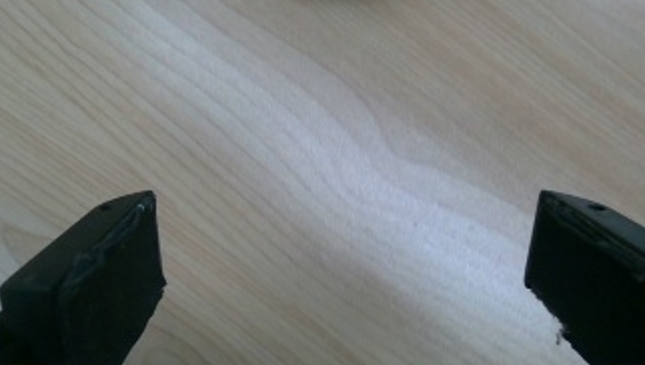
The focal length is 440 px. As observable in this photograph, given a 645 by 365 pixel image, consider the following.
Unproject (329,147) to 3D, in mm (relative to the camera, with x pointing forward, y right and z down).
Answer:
(181, 3, -15)

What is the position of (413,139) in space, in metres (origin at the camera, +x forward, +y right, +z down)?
(0.184, 0.038, -0.018)

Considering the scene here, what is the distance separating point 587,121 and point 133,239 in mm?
189

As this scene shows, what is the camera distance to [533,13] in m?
0.201

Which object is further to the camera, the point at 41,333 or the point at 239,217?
the point at 239,217

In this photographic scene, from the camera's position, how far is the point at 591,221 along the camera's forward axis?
7.8 centimetres

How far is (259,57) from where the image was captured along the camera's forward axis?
190 mm

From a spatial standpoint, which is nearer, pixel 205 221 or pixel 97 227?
pixel 97 227

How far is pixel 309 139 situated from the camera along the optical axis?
0.182 metres

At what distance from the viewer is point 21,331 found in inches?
2.31

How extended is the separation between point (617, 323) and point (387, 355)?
0.103 metres

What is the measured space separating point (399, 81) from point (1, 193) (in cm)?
17.1

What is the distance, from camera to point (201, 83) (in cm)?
18.5

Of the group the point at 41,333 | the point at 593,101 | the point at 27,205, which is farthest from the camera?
the point at 593,101

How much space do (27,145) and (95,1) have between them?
7.2cm

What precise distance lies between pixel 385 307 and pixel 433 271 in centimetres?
2.4

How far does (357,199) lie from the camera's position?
0.579ft

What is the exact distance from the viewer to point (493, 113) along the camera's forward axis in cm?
18.8

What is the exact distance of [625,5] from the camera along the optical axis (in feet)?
0.671

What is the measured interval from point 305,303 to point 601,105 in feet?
0.499

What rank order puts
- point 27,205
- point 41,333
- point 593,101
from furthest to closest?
point 593,101
point 27,205
point 41,333

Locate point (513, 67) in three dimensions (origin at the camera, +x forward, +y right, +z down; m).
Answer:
(0.194, 0.084, -0.051)
